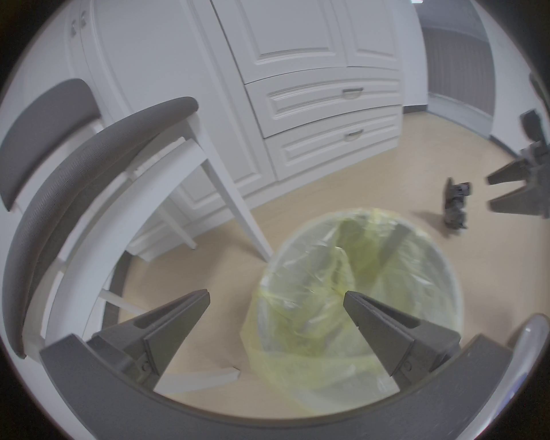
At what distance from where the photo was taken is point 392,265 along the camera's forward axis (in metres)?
0.18

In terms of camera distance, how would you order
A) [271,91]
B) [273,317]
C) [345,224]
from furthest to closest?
[271,91] → [345,224] → [273,317]

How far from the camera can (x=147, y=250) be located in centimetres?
58.5

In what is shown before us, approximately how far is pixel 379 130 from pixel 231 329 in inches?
39.90

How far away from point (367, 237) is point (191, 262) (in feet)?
1.99

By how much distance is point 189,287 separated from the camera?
0.47m

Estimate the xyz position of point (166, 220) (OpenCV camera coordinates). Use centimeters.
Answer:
(-39.0, 0.0, 46.4)

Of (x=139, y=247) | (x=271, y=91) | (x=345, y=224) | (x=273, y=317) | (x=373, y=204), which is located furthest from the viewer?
(x=139, y=247)

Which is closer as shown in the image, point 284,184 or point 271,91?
point 271,91

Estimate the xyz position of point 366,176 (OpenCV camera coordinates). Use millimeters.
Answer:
(415, -200, 592)

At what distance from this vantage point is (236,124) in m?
0.41

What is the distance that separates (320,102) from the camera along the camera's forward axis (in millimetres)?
429

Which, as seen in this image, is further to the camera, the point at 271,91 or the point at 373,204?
the point at 373,204

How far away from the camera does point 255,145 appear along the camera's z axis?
1.557 feet

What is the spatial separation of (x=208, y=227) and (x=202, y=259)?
155 millimetres

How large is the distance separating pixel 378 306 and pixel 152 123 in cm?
23.1

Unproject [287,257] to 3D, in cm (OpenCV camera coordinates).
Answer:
(1.5, 4.5, 17.8)

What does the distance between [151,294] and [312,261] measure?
705 mm

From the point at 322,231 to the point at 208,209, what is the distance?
503mm

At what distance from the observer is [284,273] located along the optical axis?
167 millimetres

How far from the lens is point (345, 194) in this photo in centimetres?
55.4

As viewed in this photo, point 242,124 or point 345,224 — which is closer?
point 345,224

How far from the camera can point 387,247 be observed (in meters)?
0.18
